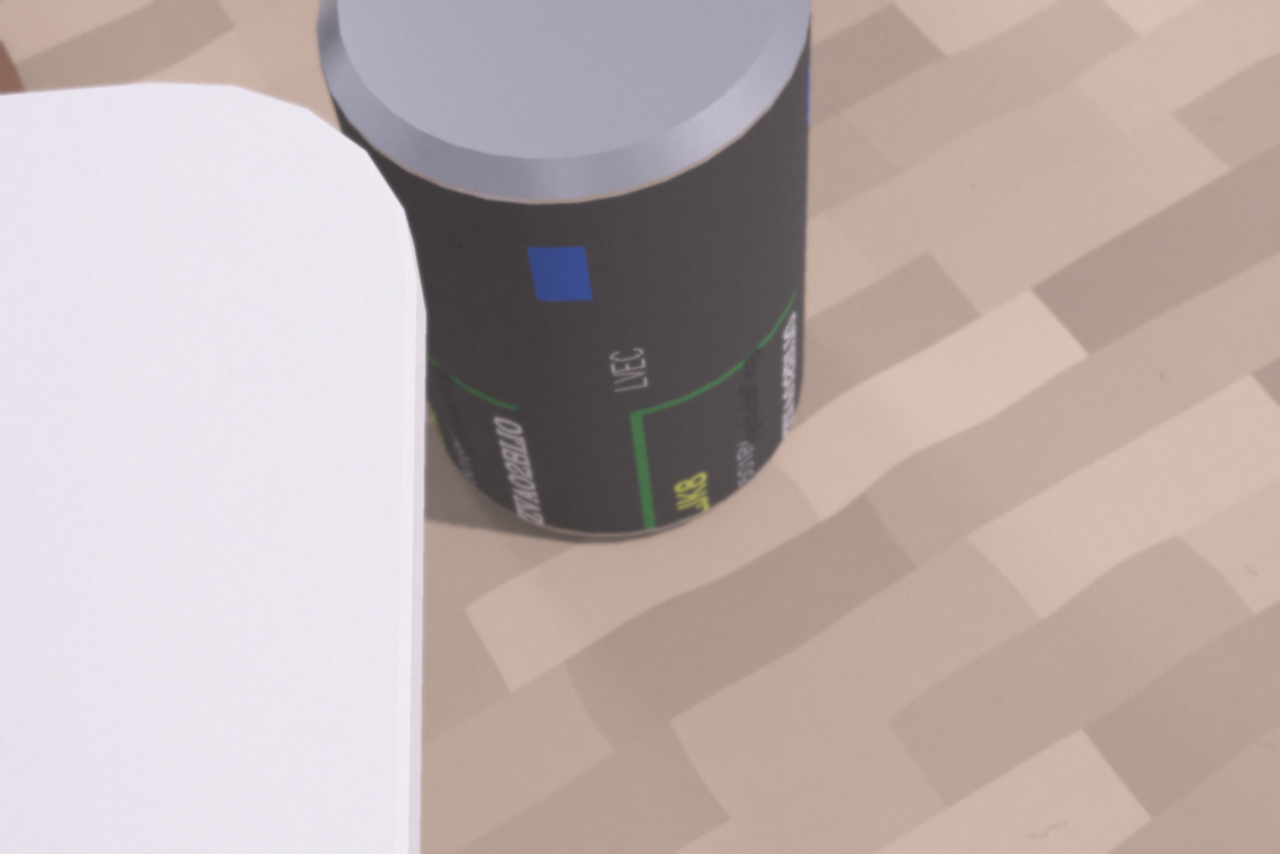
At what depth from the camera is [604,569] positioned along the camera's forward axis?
0.345 meters

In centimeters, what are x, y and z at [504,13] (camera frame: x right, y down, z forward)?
(-2.0, -6.0, 26.9)

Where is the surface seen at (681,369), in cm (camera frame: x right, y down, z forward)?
(0.7, -0.9, 30.0)

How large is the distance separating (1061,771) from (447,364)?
12.7cm

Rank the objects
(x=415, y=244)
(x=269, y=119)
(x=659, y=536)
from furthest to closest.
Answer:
(x=659, y=536) > (x=415, y=244) > (x=269, y=119)

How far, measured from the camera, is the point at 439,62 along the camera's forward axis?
0.265 metres

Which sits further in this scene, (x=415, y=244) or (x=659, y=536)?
(x=659, y=536)

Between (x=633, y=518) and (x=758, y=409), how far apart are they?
31mm

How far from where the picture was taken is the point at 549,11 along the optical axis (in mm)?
269

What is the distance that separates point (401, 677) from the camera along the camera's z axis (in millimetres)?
169

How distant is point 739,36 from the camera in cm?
26.4

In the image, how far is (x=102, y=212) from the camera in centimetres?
19.9

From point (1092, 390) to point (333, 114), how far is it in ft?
0.571

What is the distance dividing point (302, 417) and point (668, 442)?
5.47 inches

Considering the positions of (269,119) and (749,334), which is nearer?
(269,119)

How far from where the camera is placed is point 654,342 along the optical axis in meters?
0.290

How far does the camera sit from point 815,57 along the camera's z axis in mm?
406

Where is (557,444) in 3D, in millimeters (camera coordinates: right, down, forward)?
(-14, 3, 316)

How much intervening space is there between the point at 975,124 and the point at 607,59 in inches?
5.94

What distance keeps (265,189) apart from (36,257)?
25 mm

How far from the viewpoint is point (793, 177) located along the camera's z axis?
0.288 meters

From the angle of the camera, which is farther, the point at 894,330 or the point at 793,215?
the point at 894,330

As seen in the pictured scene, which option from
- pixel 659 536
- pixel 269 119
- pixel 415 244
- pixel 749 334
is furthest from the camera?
pixel 659 536
